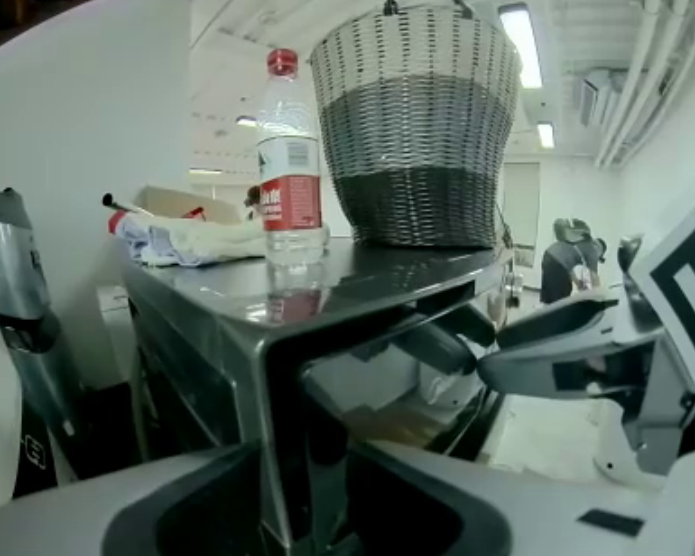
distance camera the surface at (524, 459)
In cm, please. around 122.9 cm
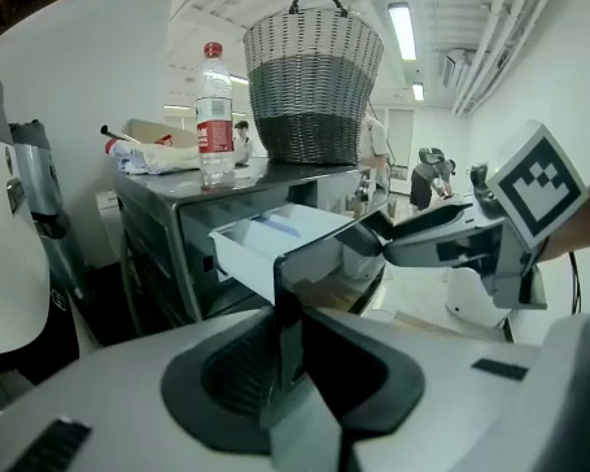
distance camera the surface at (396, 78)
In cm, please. around 271.0 cm
